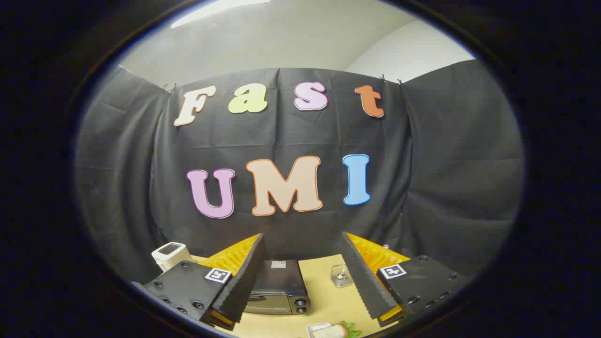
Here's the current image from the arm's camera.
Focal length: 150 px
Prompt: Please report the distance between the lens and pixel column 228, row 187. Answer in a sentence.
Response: The distance between the lens and pixel column 228, row 187 is 0.712 meters.

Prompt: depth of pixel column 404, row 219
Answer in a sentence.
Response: The estimated depth of pixel column 404, row 219 from the camera is 0.829 meters.

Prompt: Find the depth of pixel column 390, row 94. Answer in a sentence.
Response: By my estimate, pixel column 390, row 94 is 0.849 meters from the camera.

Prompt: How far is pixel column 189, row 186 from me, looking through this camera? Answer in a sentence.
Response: Pixel column 189, row 186 has a depth from the camera of 0.686 meters.

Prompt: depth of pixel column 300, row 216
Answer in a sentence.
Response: In camera coordinates, pixel column 300, row 216 has a depth of 0.756 meters.

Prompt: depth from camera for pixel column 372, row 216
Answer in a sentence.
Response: The distance between the lens and pixel column 372, row 216 is 0.807 meters.

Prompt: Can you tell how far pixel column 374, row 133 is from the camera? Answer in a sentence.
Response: The camera sees pixel column 374, row 133 at a depth of 0.831 meters.

